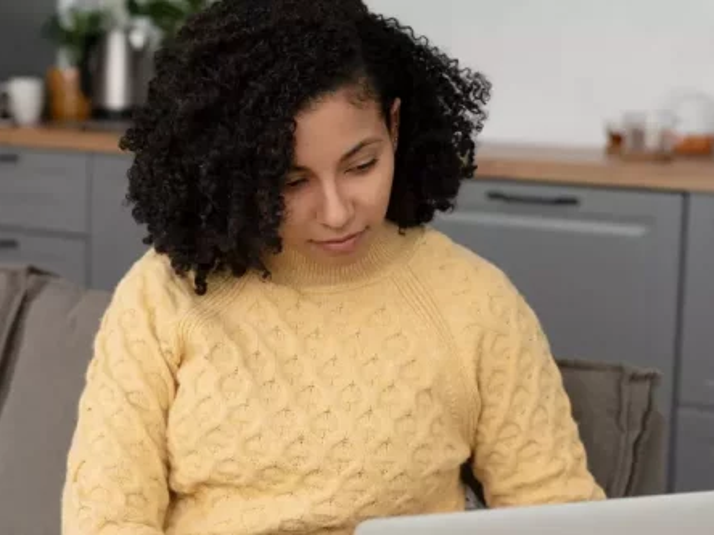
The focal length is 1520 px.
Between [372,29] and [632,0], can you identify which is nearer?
[372,29]

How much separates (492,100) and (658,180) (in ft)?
2.65

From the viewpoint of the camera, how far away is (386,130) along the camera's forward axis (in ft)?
4.98

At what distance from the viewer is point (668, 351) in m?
3.11

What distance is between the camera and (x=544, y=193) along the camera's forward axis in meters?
3.18

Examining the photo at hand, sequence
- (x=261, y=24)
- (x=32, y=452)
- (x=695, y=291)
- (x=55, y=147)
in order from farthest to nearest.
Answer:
(x=55, y=147), (x=695, y=291), (x=32, y=452), (x=261, y=24)

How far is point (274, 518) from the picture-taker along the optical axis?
150 cm

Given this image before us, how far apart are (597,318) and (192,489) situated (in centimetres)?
178

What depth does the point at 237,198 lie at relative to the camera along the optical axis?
4.79ft

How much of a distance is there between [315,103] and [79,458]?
421 millimetres

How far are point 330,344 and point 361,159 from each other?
19cm

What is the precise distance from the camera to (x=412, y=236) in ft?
5.34

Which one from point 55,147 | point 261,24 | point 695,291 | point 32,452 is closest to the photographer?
point 261,24

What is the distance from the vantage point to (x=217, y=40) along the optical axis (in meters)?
1.46

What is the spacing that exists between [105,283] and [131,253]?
0.38ft

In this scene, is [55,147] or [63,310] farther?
[55,147]

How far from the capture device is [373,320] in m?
1.56

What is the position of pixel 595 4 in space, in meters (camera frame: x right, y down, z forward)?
(0.56, -0.61, 3.57)

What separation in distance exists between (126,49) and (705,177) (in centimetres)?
168

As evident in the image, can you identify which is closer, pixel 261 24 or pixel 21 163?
pixel 261 24

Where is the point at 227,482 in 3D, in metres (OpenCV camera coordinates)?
(-0.13, 0.22, 1.51)

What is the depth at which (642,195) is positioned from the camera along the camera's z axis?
3.07m

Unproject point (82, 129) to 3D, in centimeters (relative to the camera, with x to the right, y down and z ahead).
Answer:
(-69, -35, 377)
